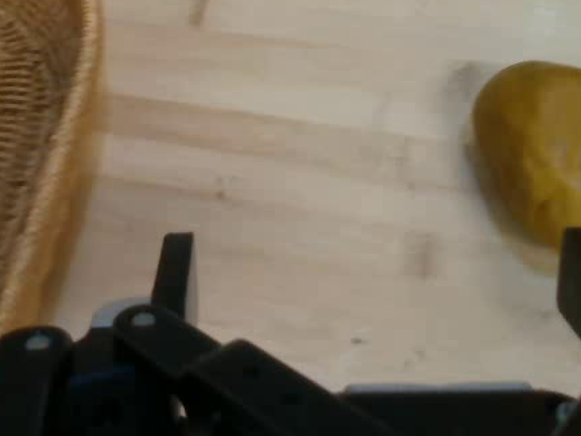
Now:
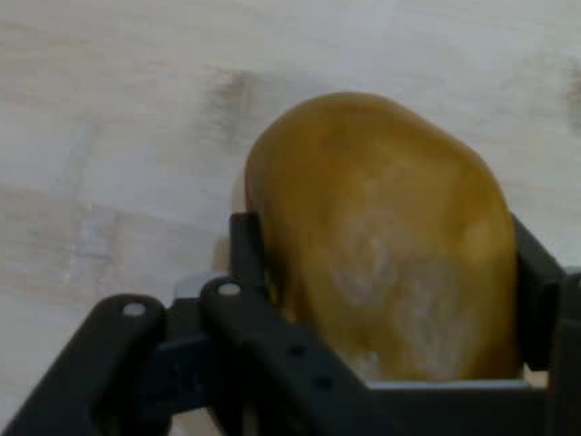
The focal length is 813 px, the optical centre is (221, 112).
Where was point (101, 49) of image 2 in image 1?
[386, 54]
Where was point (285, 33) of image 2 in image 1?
[491, 39]
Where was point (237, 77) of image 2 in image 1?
[467, 64]
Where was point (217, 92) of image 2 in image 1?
[455, 72]
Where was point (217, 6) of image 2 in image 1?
[450, 27]
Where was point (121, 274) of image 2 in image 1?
[412, 167]
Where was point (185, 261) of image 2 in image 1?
[447, 159]
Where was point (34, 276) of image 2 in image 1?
[364, 169]
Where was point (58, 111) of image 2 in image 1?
[366, 87]
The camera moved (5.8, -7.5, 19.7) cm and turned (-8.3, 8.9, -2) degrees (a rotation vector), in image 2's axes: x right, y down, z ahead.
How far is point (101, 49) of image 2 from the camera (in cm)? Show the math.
In image 1: (386, 54)
Lens distortion: small
Without the rotation = (386, 54) rotated by (8.3, -8.9, 2) degrees = (263, -61)
Shift in x = 263 − 101 = 162 px
Pixels from centre = 263 − 221 = 42 px
Depth = (focal length × move right − pixels from centre × move ahead) / shift = (813 × 5.8 − 42 × 19.7) / 162 = (4715.4 − 827.4) / 162 = 3888 / 162 = 24.0 cm
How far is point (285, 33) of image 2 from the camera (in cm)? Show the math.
In image 1: (491, 39)
Lens distortion: small
Without the rotation = (491, 39) rotated by (8.3, -8.9, 2) degrees = (365, -70)
Shift in y = -70 − 33 = -103 px
Pixels from centre = -70 − 112 = -182 px
Depth = (focal length × move down − pixels from centre × move ahead) / shift = (813 × (-7.5) − (-182) × 19.7) / (-103) = (-6097.5 − (-3585.4)) / (-103) = -2512.1 / (-103) = 24.4 cm
